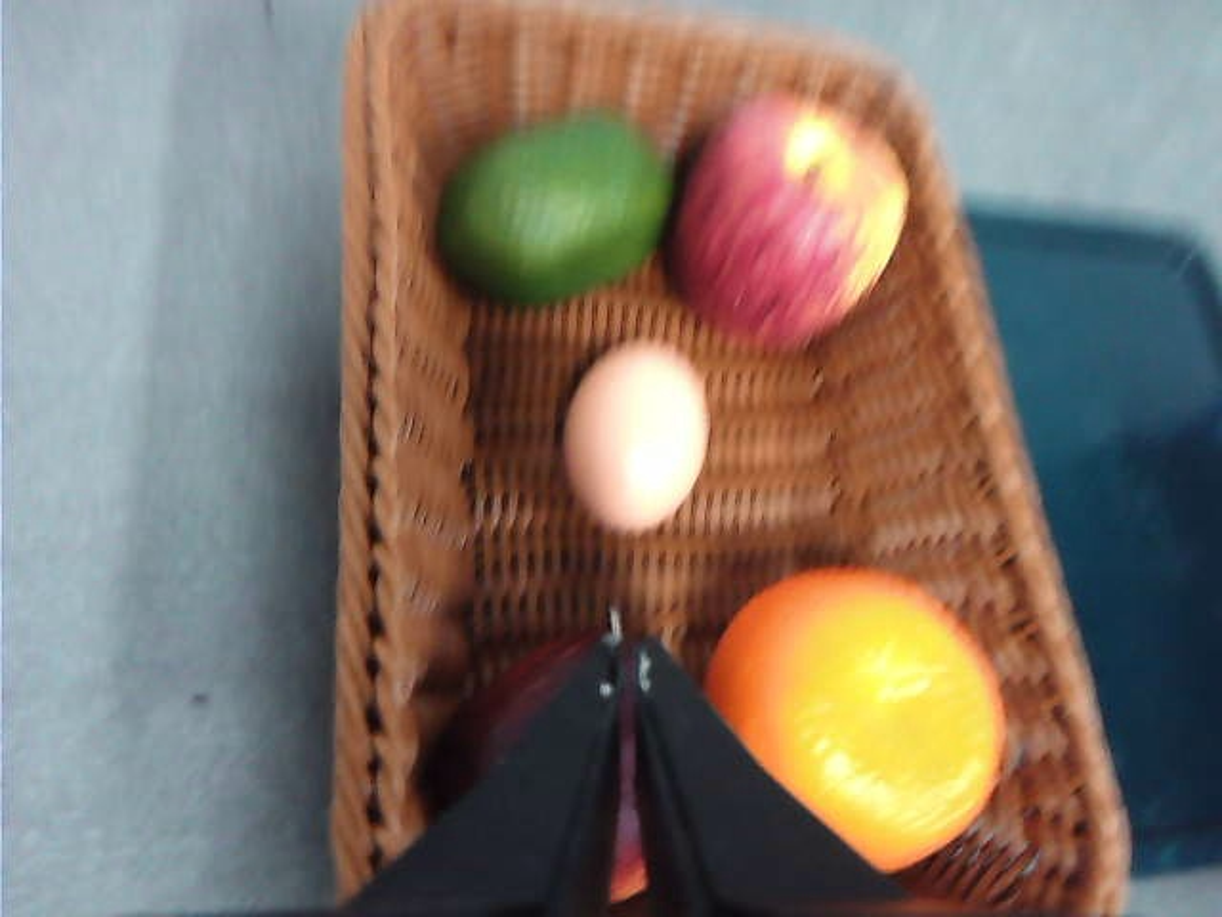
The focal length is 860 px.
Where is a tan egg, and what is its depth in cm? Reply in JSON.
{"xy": [634, 434], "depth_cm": 24.8}
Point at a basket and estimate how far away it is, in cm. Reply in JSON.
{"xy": [401, 478], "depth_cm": 21.3}
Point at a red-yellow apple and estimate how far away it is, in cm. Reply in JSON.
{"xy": [787, 214], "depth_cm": 25.4}
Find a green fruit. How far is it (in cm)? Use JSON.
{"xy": [554, 205], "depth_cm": 25.1}
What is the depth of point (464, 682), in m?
0.24
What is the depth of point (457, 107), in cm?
28.6
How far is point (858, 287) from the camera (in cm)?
27.5
